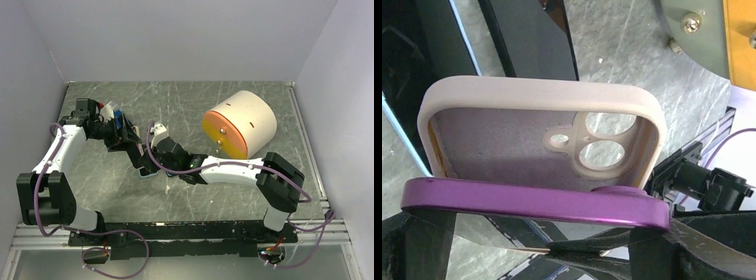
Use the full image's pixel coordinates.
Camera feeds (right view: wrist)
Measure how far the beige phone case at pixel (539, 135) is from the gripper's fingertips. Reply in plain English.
The beige phone case at pixel (539, 135) is located 50mm from the end effector's fingertips.
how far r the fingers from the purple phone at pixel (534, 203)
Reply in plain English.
Measured at the fingertips, my distance to the purple phone at pixel (534, 203) is 60mm.
